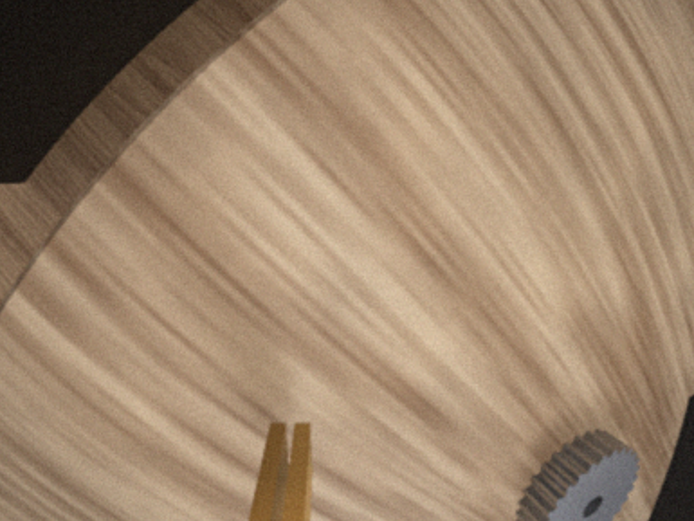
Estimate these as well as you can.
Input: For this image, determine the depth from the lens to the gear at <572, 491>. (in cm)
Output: around 12.8 cm
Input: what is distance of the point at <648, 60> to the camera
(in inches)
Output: around 4.9 in
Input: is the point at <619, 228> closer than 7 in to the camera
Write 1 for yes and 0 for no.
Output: 1
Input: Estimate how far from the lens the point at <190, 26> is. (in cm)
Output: around 74.1 cm
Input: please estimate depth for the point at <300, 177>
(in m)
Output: around 0.101 m
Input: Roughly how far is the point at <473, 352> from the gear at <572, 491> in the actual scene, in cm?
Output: around 7.4 cm
